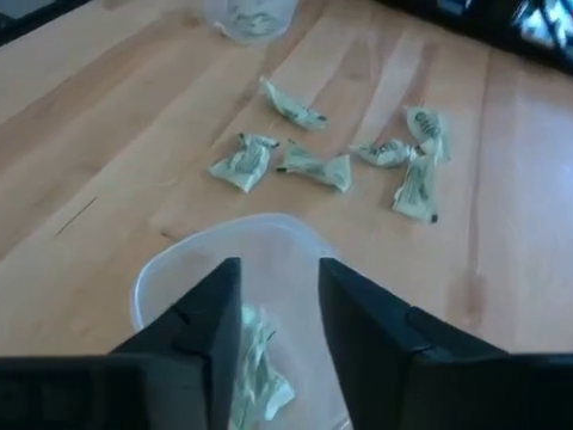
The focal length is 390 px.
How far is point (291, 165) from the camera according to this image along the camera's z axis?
10.44 inches

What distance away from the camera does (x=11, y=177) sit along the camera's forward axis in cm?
21.0

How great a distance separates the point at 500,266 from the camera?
0.853 feet

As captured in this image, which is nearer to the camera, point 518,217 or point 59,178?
point 59,178

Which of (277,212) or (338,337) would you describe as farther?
(277,212)

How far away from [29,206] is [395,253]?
21.5cm

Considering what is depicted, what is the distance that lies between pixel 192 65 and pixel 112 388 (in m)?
0.321

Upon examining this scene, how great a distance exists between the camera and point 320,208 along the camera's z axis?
253 millimetres

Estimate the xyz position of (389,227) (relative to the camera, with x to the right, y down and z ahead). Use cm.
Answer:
(6.6, 0.8, 25.7)

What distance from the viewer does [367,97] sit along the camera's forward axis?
34.5cm

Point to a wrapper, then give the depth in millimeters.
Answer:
(257, 363), 167 millimeters

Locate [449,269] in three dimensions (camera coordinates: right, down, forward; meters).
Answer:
(0.099, 0.033, 0.248)

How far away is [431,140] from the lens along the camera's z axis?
317mm

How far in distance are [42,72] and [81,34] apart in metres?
0.061

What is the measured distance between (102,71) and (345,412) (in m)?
0.282

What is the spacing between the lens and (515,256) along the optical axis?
10.61 inches

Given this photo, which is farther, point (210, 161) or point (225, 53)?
point (225, 53)

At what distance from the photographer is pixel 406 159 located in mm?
299
